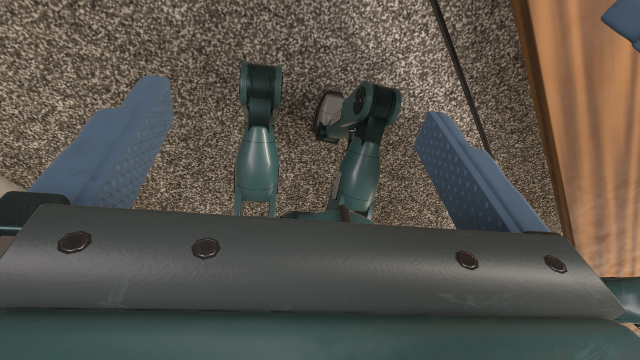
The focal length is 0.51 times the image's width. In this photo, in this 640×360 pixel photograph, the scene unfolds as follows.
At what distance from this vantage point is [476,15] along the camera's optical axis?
1153 millimetres

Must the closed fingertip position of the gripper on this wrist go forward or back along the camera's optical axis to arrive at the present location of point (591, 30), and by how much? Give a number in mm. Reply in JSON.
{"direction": "forward", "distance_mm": 272}

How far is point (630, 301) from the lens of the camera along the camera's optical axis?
42.2cm

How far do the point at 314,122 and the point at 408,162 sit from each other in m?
0.49

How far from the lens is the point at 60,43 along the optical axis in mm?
1065

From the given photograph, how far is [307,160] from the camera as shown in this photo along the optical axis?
1.45 metres

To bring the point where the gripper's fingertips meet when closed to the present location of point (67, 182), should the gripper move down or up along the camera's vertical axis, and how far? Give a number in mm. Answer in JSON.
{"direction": "down", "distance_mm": 29}

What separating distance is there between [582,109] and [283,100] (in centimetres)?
95.4

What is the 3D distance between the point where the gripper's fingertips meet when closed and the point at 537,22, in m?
0.41

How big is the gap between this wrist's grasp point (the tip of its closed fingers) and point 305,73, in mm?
1122

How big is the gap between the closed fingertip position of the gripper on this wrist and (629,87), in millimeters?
567

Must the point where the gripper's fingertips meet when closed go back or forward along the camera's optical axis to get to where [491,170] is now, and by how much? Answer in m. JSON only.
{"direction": "back", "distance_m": 0.029}

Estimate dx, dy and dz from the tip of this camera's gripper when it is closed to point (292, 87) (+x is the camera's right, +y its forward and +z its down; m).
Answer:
(-0.094, 1.090, -0.312)

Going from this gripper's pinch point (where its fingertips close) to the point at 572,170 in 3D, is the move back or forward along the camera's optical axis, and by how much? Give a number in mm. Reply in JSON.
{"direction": "forward", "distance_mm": 421}

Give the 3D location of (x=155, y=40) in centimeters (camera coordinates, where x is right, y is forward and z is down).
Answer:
(-53.3, 109.0, -45.2)

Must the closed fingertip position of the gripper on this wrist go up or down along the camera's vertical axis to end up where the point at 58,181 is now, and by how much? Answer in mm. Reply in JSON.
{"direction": "down", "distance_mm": 29}

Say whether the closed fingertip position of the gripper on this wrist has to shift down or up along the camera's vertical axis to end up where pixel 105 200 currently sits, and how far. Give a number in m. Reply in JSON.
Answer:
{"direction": "down", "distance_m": 0.034}

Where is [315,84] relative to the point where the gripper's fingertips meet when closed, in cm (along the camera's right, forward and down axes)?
(-1.0, 109.3, -32.4)

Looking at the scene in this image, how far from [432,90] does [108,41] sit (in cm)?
114.4

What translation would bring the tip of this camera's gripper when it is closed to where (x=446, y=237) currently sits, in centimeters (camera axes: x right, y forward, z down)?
(3.4, -7.8, 4.1)
